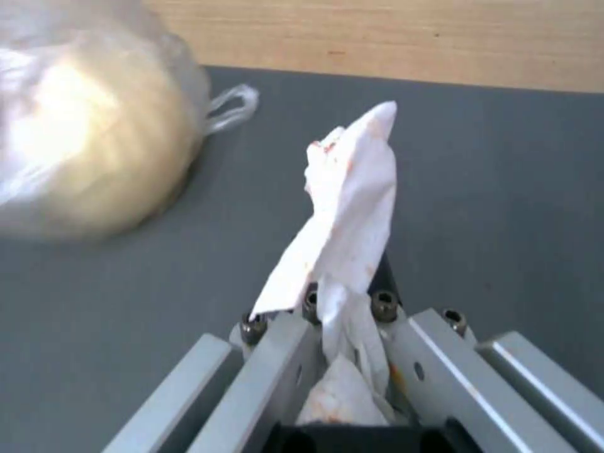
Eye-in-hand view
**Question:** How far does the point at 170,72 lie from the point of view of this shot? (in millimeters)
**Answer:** 160 mm.

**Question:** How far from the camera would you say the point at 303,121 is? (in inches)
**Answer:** 7.4 in.

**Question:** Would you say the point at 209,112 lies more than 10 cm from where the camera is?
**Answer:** Yep.

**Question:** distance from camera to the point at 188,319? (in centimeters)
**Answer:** 13.3 cm.

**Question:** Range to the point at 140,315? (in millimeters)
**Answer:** 135 mm.

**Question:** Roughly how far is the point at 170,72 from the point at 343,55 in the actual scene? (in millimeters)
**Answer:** 121 mm.

